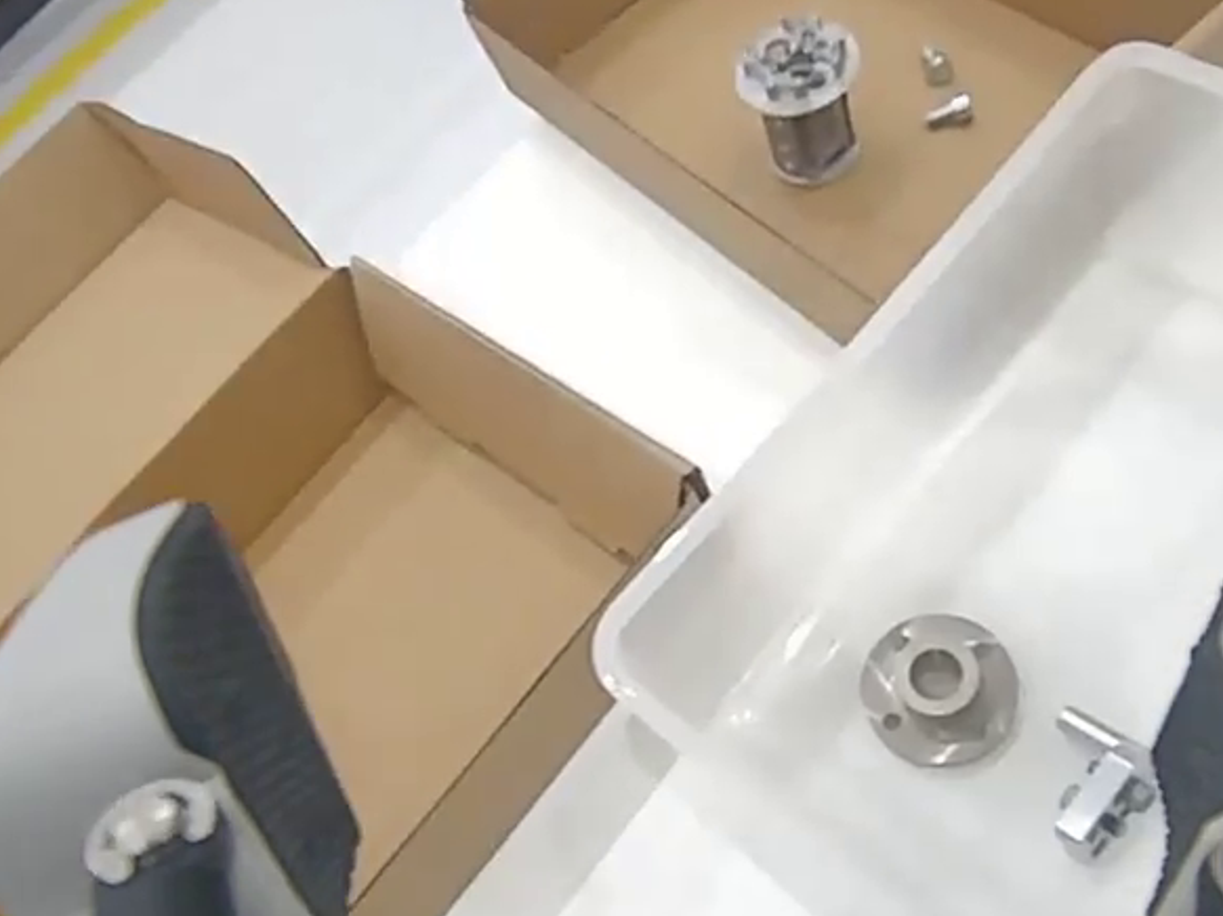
Input: If I'm looking through this camera, how far away is the silver flanged hub at (942,694)?
Output: 35.7 centimetres.
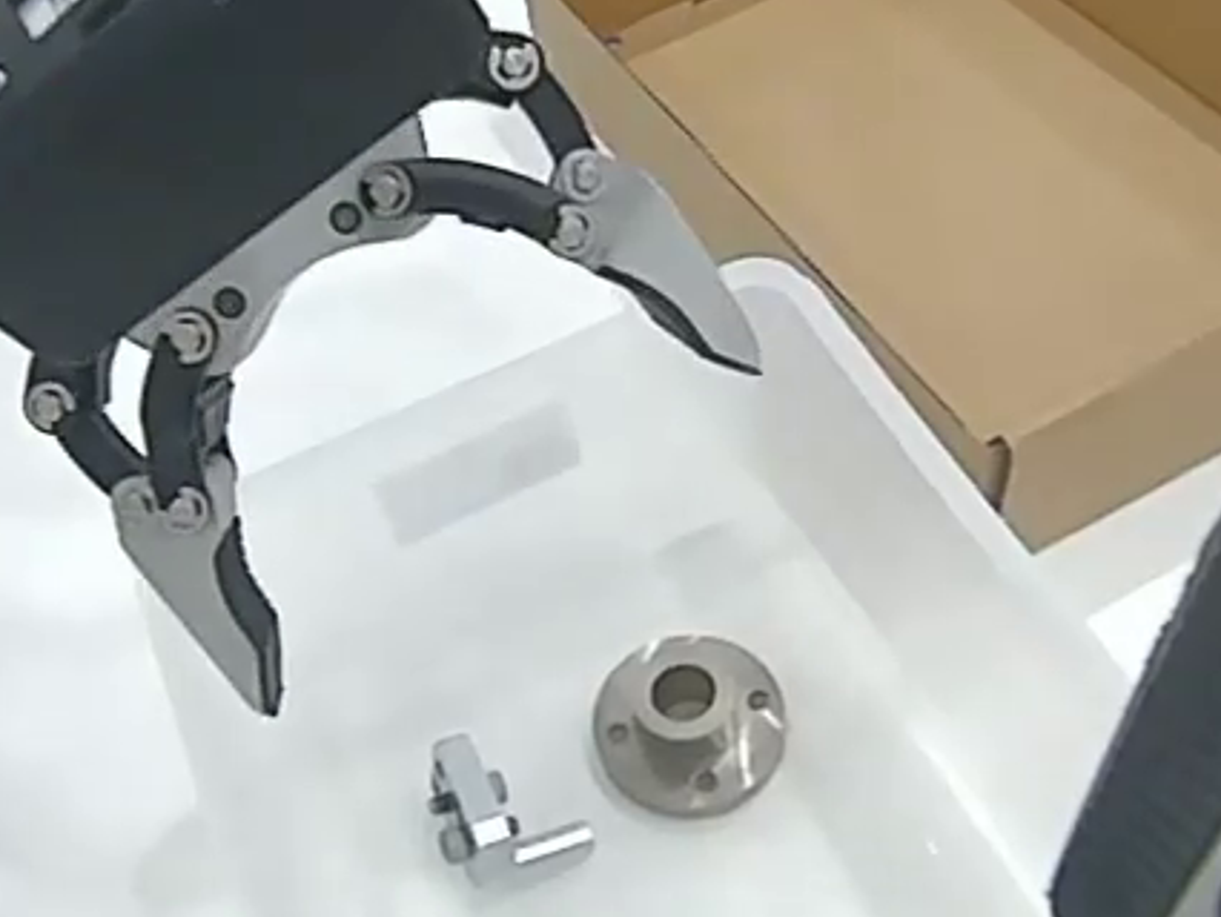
Input: If I'm looking through this camera, how far away is the metal hub at (695,726)?
Output: 37.6 centimetres.
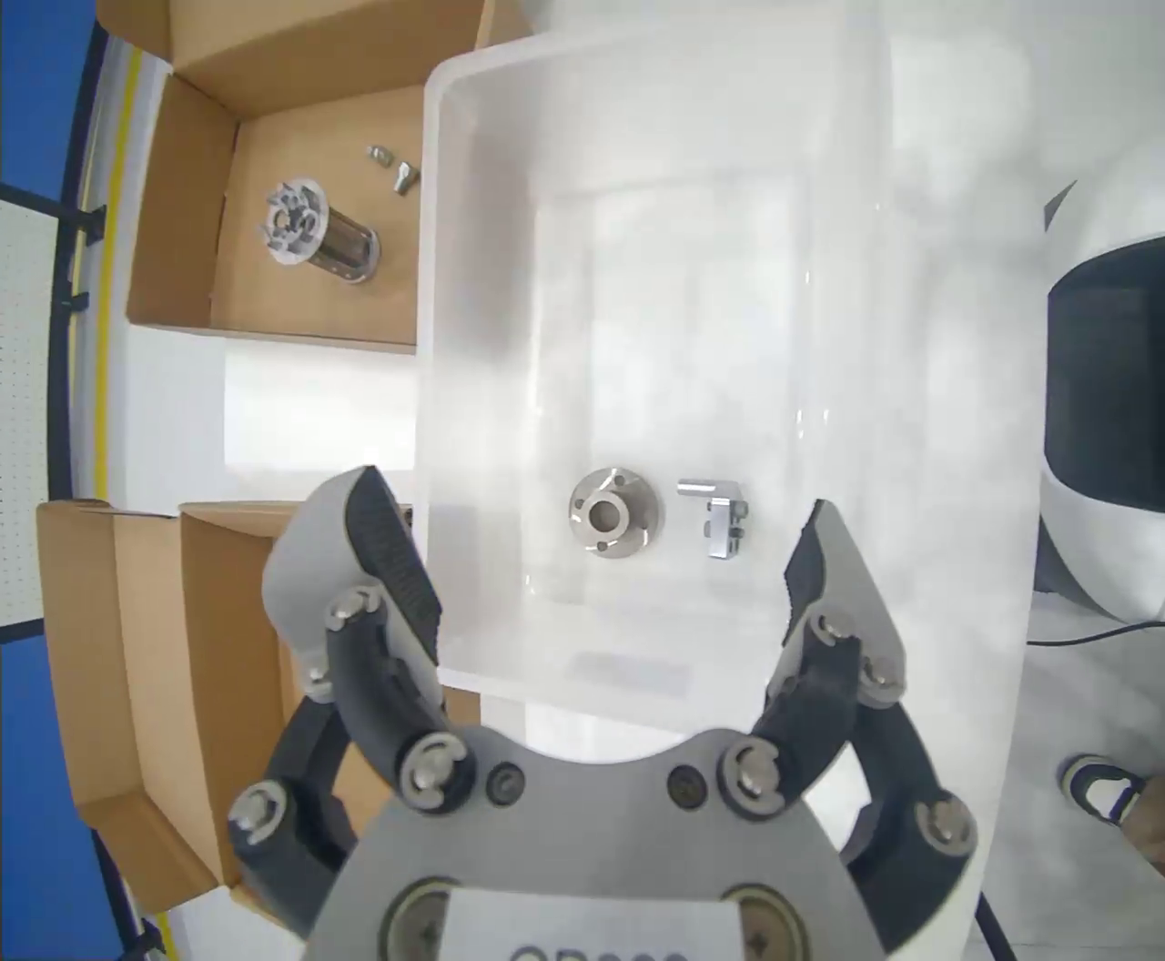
Input: If I'm looking through this camera, how far away is the small metal bracket at (725,501)?
Output: 23.6 centimetres.
